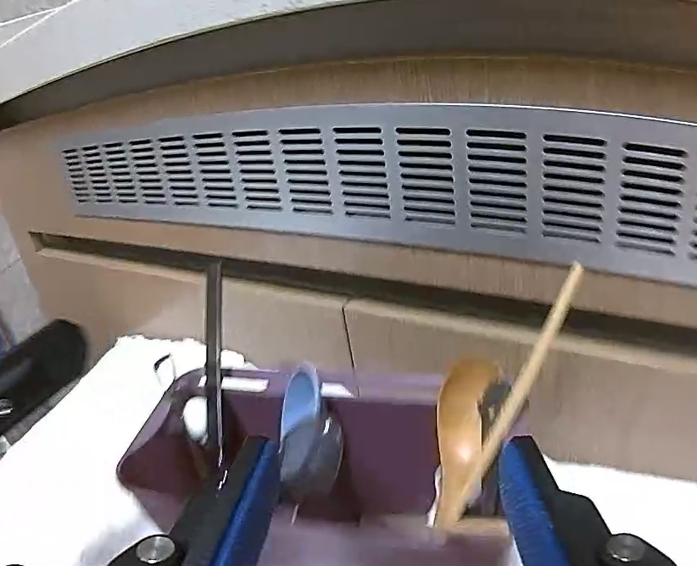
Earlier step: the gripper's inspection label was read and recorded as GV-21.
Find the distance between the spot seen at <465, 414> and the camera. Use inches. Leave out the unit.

9.0

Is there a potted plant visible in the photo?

No, there is not.

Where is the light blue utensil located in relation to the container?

The light blue utensil is in the container.

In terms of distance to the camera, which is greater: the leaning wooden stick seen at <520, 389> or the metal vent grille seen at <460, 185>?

metal vent grille

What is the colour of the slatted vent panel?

The slatted vent panel is silver-grey.

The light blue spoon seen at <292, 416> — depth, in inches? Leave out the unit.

10.0

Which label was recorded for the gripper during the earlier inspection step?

GV-21

